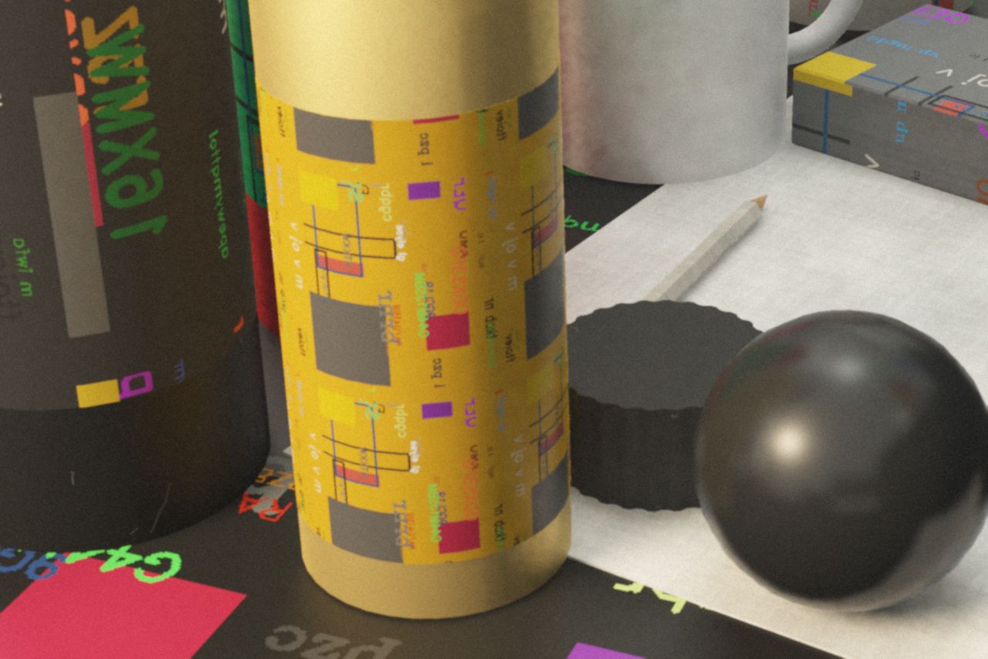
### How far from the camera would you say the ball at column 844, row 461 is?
17.7 inches

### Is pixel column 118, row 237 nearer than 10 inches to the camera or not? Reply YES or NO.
NO

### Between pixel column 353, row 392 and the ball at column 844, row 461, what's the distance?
4.1 inches

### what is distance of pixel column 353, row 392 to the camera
18.4 inches

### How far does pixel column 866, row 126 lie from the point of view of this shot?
27.2 inches

